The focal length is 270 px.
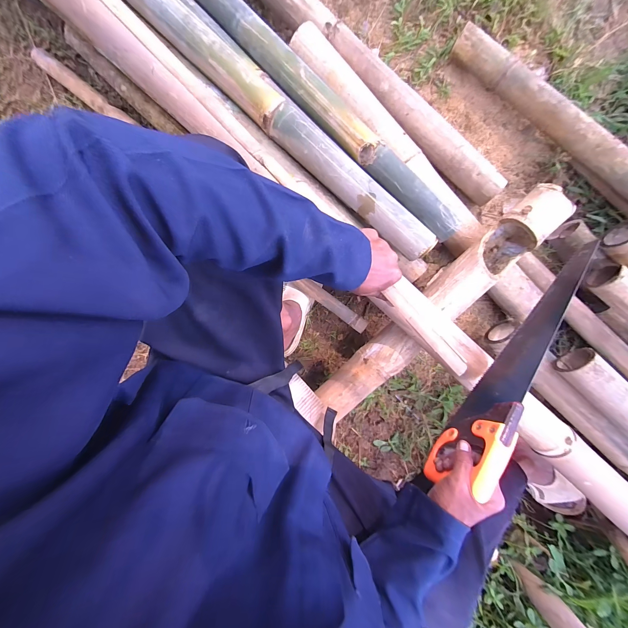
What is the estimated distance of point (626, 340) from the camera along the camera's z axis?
625mm

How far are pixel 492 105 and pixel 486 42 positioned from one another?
12.9 cm

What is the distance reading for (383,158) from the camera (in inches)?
21.79

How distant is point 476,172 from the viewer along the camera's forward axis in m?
0.62

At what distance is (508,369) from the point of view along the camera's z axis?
44.6 centimetres

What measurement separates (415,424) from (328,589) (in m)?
0.60

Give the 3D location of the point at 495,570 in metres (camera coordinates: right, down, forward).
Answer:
(0.447, 0.631, 0.661)

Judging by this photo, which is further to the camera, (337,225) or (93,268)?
(337,225)

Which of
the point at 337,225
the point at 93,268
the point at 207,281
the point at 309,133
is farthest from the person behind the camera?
the point at 309,133

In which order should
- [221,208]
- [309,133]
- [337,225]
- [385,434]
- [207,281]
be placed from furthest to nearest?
1. [385,434]
2. [309,133]
3. [207,281]
4. [337,225]
5. [221,208]

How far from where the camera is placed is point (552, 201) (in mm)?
520

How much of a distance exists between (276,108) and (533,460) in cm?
92.2

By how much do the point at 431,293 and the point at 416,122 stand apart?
0.40 metres

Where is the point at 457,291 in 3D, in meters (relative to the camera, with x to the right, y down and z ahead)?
(0.296, -0.047, 0.557)

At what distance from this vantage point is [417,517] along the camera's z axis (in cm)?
37.9

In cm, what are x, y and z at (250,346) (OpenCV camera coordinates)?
(-9.7, 4.9, 41.2)

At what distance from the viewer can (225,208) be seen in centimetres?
18.2

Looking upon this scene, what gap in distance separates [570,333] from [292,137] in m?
0.83

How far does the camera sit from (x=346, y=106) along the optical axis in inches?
22.60

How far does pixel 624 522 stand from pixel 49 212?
91.8 centimetres

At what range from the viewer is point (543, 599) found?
0.58 meters

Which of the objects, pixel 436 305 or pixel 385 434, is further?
pixel 385 434

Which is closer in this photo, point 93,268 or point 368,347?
point 93,268
